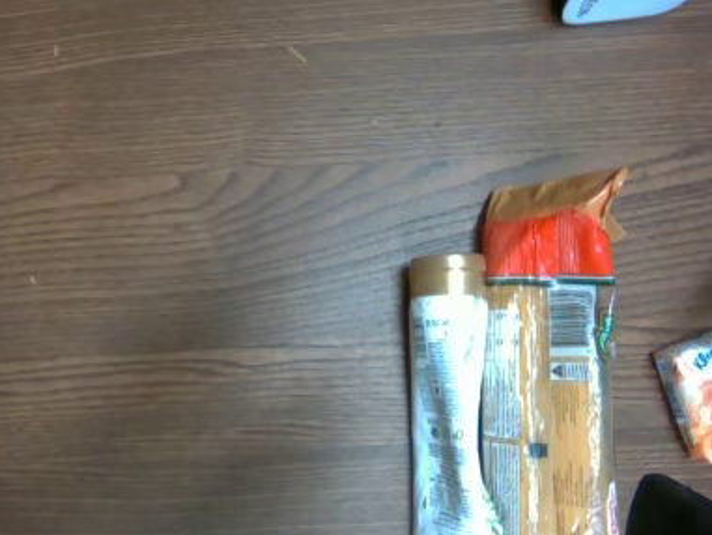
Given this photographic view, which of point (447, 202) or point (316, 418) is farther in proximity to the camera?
point (447, 202)

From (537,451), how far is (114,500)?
273 mm

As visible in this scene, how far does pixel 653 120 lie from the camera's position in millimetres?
453

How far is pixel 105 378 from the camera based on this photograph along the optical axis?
1.295ft

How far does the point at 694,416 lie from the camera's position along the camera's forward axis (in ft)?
1.320

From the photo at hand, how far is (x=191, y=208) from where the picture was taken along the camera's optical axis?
41.5cm

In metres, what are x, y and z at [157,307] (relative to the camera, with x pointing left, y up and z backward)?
(0.136, -0.027, -0.404)

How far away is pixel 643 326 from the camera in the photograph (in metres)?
0.432

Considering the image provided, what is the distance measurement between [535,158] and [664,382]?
174 millimetres

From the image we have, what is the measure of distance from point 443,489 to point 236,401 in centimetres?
14.4

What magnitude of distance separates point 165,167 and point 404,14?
20.3 cm

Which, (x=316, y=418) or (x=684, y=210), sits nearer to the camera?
(x=316, y=418)

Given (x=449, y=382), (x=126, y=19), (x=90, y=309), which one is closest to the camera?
(x=449, y=382)

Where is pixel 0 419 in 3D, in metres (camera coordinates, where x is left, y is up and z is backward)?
(0.241, -0.103, -0.385)

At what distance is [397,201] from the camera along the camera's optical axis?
1.407ft

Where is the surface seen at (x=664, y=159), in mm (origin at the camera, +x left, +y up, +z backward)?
(-214, 75, -450)

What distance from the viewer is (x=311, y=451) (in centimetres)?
40.1

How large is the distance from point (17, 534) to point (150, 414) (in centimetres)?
11.9

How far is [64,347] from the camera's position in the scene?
0.395 m

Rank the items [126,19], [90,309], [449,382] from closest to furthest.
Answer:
[449,382] → [90,309] → [126,19]

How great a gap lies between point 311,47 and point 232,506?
0.323 m

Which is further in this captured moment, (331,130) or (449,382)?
(331,130)

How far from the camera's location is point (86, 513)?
0.382 metres
